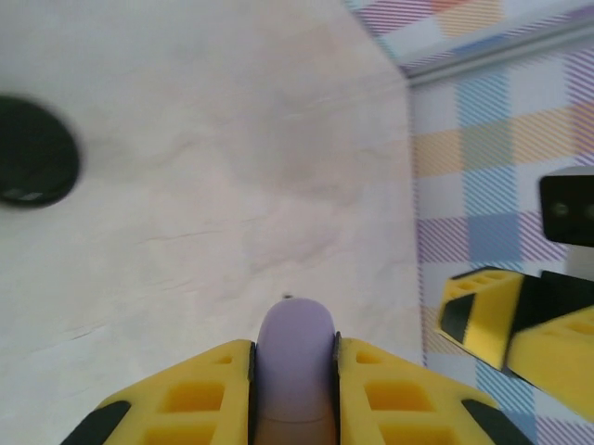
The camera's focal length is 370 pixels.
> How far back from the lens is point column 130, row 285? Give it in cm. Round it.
21 cm.
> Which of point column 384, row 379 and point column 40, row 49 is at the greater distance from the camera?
Point column 40, row 49.
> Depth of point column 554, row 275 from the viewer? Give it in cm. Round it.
21 cm.
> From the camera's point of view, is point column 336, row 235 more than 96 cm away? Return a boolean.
False
